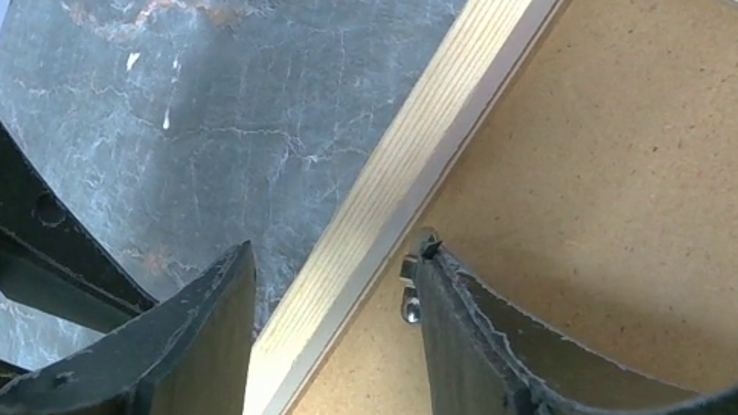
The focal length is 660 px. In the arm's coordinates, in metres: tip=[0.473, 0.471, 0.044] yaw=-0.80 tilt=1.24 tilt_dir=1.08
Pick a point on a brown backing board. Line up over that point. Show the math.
Brown backing board: at (680, 196)
Spot straight below the gripper: (376, 263)
Error right in the image ≈ 0.068 m
Error up in the image ≈ 0.007 m
Image right, in the arm's axes = (cos(yaw), sin(yaw)) = (cos(-0.80), sin(-0.80)) = (0.697, -0.717)
Image up, in the arm's axes = (-sin(yaw), cos(yaw)) = (0.717, 0.697)
Move = error right × image right + error up × image up = 0.068 × (0.697, -0.717) + 0.007 × (0.717, 0.697) = (0.052, -0.044) m
Goal = tip + move = (0.473, 0.471) + (0.052, -0.044) = (0.525, 0.427) m
Distance to move = √(0.052² + (-0.044)²) = 0.068 m
Lined up before moving (within 0.02 m)? 0.068 ≥ 0.02, so no
